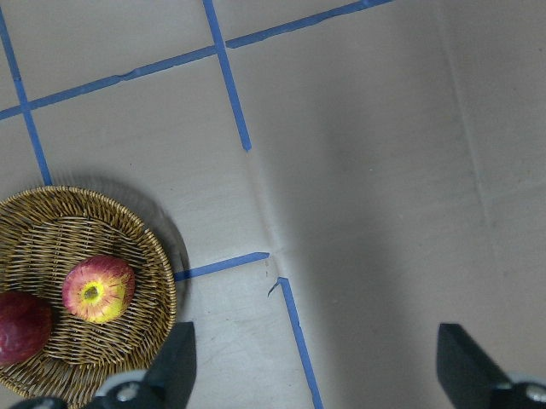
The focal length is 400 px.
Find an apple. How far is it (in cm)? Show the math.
Location: (99, 285)
Opposite edges: (83, 319), (114, 257)
Span in the image = sqrt((114 - 83)^2 + (319 - 257)^2) = 69 px
Actual span ≈ 6.6 cm
Depth = focal length * actual span / span in the image = 400 * 6.6 / 69 = 38.3 cm
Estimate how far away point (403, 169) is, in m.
0.442
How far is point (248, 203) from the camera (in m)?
0.453
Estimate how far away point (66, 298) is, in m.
0.396
